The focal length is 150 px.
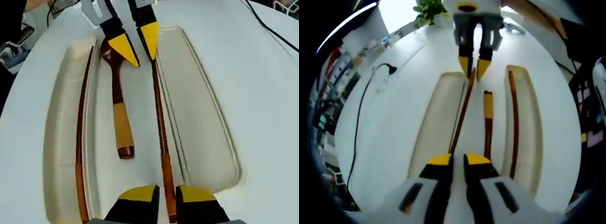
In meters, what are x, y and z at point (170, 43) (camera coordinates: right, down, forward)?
(0.028, -0.100, 0.202)

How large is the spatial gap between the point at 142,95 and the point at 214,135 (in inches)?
3.43

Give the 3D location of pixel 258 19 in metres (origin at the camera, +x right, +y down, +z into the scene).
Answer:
(0.265, -0.245, 0.253)

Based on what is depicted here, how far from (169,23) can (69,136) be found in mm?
234

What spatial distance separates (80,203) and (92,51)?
196 mm

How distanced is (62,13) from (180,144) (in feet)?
1.708

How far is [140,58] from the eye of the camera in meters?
0.191

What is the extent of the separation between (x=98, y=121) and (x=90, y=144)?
26mm

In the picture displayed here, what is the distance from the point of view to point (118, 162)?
131mm

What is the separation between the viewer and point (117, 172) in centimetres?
12.7

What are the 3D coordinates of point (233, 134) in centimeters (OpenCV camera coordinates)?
(8.3, 2.3, 13.2)

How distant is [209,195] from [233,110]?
4.06 inches

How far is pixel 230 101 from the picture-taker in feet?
0.493

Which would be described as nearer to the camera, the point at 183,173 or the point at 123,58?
the point at 183,173

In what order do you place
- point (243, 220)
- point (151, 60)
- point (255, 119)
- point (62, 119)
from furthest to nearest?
point (151, 60) > point (62, 119) > point (255, 119) > point (243, 220)

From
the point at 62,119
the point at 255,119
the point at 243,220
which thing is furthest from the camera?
the point at 62,119

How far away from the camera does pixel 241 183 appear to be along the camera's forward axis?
109mm

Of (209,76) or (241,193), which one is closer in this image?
(241,193)

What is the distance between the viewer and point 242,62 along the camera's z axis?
0.179 meters

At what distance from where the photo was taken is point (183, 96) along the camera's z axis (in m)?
0.158

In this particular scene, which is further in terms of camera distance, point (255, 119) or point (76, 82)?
point (76, 82)

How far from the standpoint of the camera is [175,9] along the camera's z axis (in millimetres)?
263

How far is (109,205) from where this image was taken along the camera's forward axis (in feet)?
0.370
